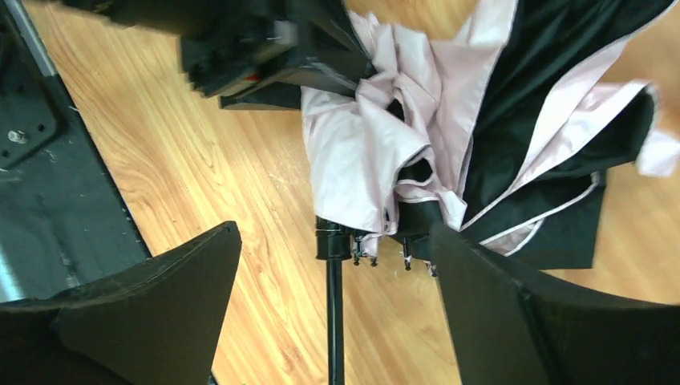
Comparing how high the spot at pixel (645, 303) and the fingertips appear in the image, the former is lower.
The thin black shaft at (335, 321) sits 0.07 m from the gripper's fingertips.
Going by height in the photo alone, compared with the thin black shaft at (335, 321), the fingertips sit higher.
